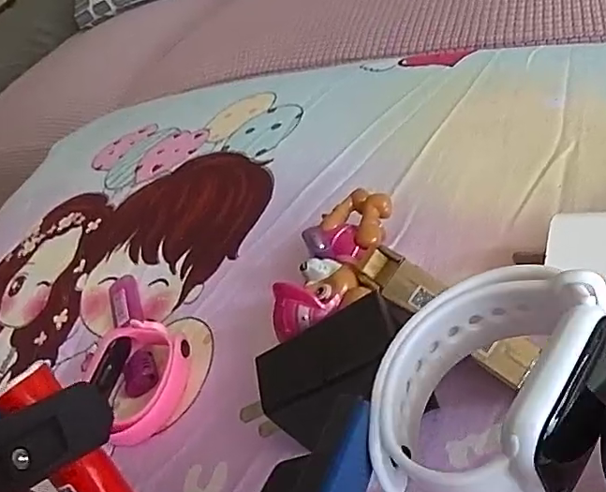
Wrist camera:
If you measured straight from pixel (451, 7) to pixel (550, 204) with a ruler, what would you get?
A. 15.3 centimeters
B. 28.2 centimeters
=> B
Can you tell how far pixel (54, 410) is from the camera?
A. 26.2 centimeters
B. 14.2 centimeters
C. 7.7 centimeters
=> B
Pixel (115, 246) is it farther from camera than pixel (550, 204)?
A. No
B. Yes
=> B
Quick check: how far is pixel (406, 42) from pixel (54, 410)?
A. 106.9 centimeters
B. 64.4 centimeters
C. 38.8 centimeters
D. 177.6 centimeters
=> C
